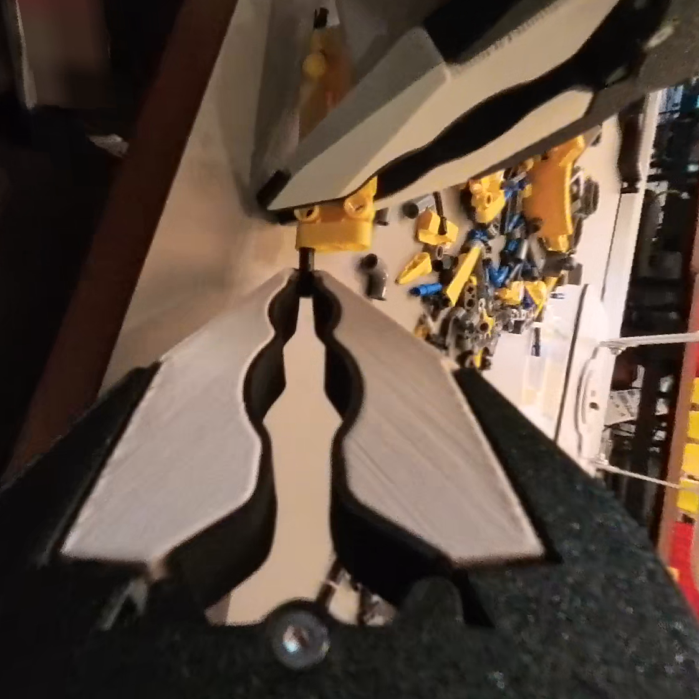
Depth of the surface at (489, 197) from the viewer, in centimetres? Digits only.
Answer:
27.0
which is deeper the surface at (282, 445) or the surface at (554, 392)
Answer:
surface at (554, 392)
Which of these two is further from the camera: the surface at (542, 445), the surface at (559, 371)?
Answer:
surface at (559, 371)
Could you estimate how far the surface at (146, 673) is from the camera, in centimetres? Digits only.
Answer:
5.0
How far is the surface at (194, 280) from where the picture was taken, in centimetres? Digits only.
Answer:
14.0
